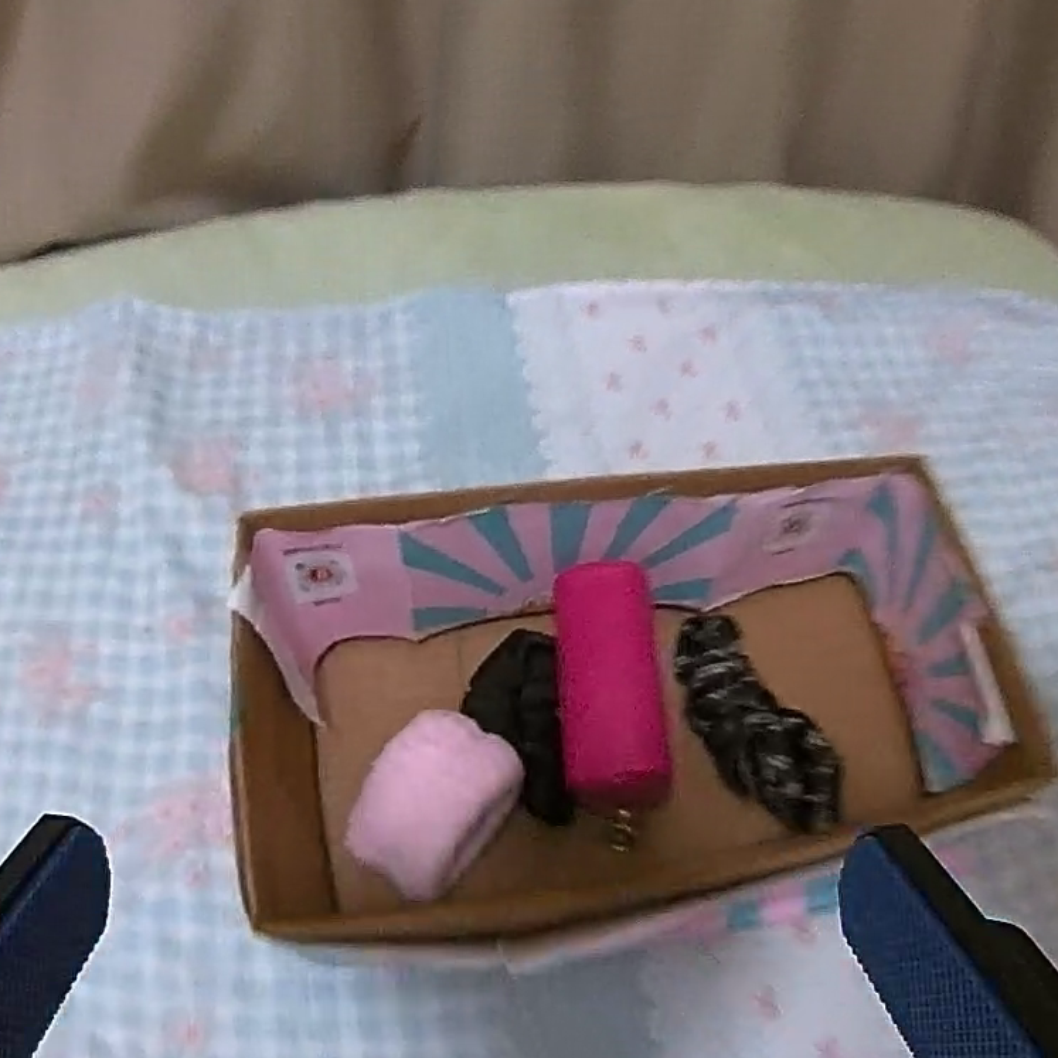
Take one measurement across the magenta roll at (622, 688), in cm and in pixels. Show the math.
Real span ≈ 4.2 cm
Endpoints: (559, 694), (661, 686)
Span in the image = √((661 − 559)² + (694 − 686)²) = 102 px
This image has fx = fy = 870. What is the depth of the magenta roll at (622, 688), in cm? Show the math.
Depth = focal length × real span ÷ span in the image = 870 × 4.2 ÷ 102 = 35.8 cm
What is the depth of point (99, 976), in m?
0.346
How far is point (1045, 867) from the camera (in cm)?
36.7
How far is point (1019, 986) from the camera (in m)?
0.071
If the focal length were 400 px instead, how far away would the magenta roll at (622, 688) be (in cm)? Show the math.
Depth = focal length × real span ÷ span in the image = 400 × 4.2 ÷ 102 = 16.5 cm
